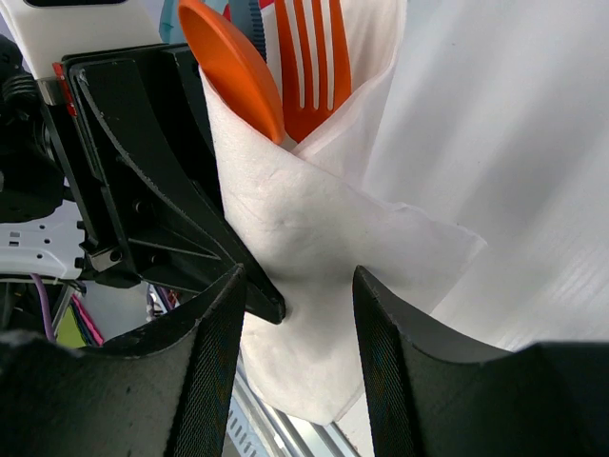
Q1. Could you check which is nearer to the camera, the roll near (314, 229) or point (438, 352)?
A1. Point (438, 352)

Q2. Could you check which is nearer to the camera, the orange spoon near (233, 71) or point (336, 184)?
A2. The orange spoon near (233, 71)

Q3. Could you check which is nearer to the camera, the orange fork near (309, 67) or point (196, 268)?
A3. The orange fork near (309, 67)

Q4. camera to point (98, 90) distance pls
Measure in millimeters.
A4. Approx. 137 mm

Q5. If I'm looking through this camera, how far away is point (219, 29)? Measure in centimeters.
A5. Approx. 8.9 cm

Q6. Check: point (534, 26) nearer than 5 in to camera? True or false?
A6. False

